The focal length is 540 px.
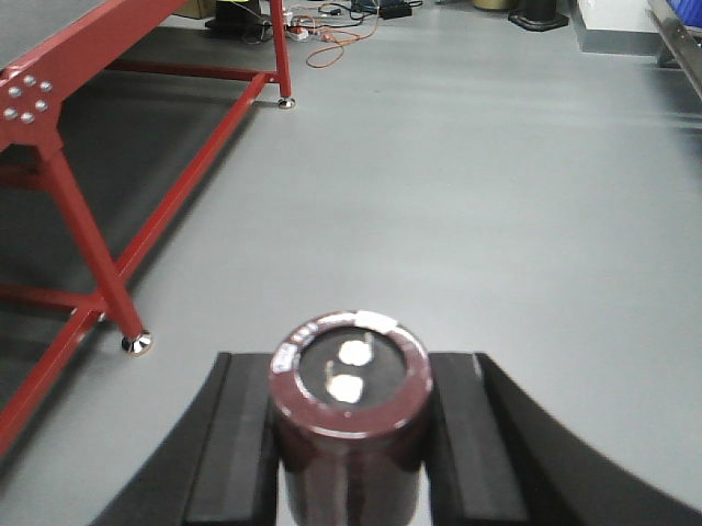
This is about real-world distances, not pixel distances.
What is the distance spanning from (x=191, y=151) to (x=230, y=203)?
36.4 centimetres

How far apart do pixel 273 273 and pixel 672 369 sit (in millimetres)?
1082

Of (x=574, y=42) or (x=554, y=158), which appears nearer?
(x=554, y=158)

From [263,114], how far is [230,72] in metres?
0.236

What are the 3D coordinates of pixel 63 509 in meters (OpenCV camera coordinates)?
(-0.588, 0.541, 1.132)

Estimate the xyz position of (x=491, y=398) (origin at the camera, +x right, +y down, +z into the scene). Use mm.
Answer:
(26, 28, 101)

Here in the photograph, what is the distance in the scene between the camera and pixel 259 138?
2255mm

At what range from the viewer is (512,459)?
3.65 inches

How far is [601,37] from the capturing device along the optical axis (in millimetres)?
2835

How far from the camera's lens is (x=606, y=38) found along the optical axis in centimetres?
283.1

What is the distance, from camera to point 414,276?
1619 mm

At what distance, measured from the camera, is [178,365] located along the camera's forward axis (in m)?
1.401

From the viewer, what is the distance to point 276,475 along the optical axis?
10.6cm

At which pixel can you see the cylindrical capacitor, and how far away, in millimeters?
(351, 422), 99 millimeters

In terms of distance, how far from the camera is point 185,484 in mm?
74

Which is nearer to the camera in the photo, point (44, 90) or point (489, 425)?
point (489, 425)

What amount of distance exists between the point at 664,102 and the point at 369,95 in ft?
4.169

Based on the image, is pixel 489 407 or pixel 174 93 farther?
pixel 174 93
